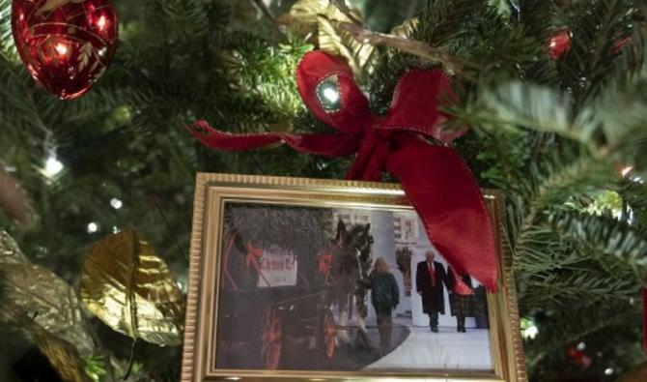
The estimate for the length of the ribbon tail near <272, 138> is 3.8 inches.
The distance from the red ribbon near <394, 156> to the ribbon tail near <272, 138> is 2.9 inches.
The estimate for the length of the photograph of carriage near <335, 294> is 5.5 inches.
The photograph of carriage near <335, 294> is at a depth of 18.1 inches.
